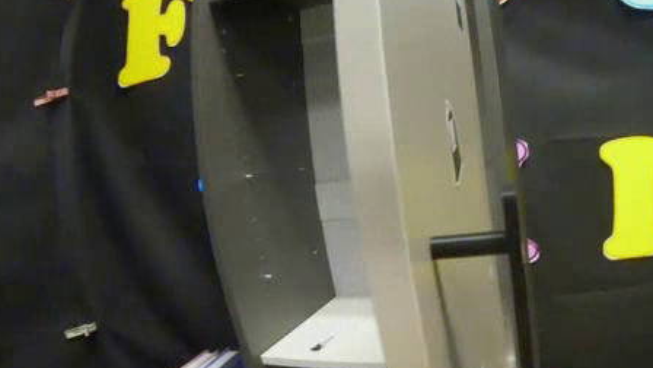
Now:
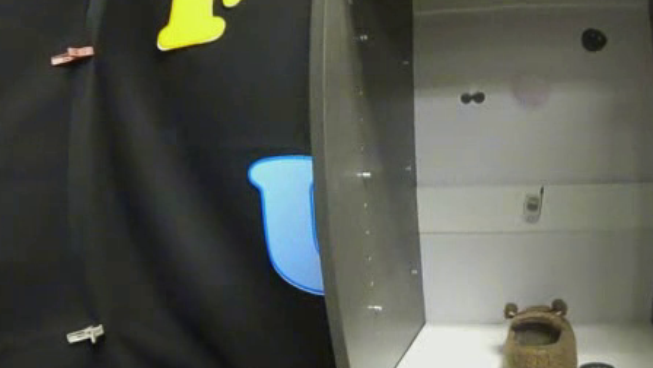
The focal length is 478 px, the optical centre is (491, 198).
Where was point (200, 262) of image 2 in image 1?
[166, 262]
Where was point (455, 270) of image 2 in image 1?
[348, 249]
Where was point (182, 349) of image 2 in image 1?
[161, 338]
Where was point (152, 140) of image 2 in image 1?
[121, 164]
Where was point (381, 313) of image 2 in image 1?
[275, 285]
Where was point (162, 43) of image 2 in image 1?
[122, 81]
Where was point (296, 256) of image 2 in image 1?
hidden
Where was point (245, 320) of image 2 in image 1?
[204, 308]
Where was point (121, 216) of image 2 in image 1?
[103, 229]
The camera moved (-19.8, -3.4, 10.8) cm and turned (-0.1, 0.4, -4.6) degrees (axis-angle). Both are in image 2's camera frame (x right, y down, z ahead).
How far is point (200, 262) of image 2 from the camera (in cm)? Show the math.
Match in image 1: (166, 262)
Lens distortion: too large to triangulate
Estimated depth: about 78.4 cm
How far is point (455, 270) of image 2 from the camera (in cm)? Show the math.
Match in image 1: (348, 249)
Lens distortion: too large to triangulate
Estimated depth: about 70.3 cm
